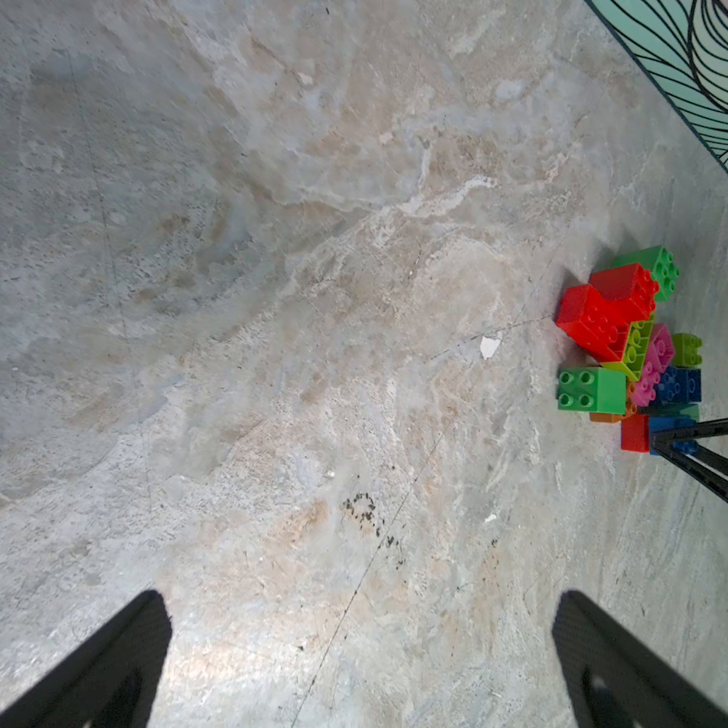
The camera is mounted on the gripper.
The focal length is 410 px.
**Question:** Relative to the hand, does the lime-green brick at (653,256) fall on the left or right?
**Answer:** Right, judging by the image.

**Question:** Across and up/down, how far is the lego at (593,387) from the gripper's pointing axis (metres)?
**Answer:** It's 0.177 m to the right and 0.063 m down in the gripper's frame.

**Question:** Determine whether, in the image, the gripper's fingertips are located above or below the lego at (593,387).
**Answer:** The gripper's fingertips appear below the lego at (593,387) in the image.

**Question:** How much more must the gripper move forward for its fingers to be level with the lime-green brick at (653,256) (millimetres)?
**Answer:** Roughly 293 mm ahead of the tips.

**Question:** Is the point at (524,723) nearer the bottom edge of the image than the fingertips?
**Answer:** Yes.

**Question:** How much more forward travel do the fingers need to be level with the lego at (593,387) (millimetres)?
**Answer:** I'd say 209 mm.

